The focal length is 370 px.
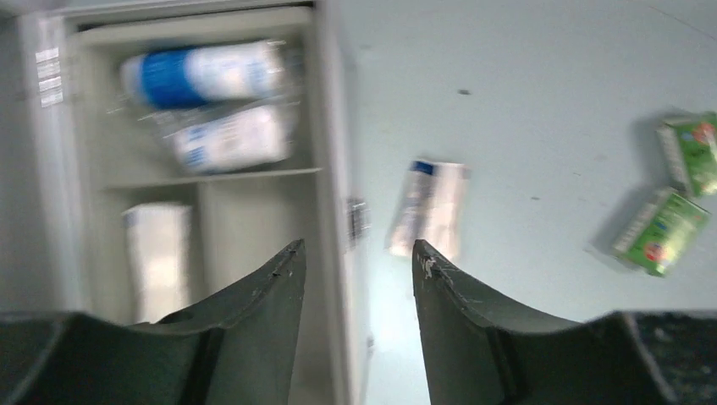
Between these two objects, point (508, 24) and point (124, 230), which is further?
point (508, 24)

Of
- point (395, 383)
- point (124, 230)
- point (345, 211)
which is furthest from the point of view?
point (395, 383)

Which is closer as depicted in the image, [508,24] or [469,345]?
[469,345]

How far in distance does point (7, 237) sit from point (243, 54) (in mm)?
173

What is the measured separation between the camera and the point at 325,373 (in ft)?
0.751

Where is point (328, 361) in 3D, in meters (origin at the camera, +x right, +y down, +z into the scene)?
(-0.018, 0.098, 0.225)

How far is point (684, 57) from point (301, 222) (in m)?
0.322

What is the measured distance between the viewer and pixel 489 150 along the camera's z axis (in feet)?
0.979

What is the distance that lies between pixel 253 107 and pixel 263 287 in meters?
0.141

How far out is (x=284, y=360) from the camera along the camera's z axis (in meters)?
0.107

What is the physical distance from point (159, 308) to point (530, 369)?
0.232 meters

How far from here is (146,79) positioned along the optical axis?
0.207 m

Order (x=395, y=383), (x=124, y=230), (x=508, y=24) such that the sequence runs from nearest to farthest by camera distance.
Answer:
1. (x=124, y=230)
2. (x=508, y=24)
3. (x=395, y=383)

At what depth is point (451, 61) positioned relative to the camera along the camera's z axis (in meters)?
0.296

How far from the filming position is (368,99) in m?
0.304

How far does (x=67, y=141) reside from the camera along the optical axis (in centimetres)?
20.7

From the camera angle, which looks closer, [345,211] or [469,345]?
[469,345]

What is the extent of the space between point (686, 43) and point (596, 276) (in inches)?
7.71

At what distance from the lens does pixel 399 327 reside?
1.032 ft

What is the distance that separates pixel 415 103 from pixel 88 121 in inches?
8.89

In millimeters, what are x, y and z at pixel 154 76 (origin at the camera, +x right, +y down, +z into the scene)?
(-115, -71, 206)

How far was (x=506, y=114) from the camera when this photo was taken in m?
0.296

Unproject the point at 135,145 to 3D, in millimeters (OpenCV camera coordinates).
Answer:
(-144, -37, 235)
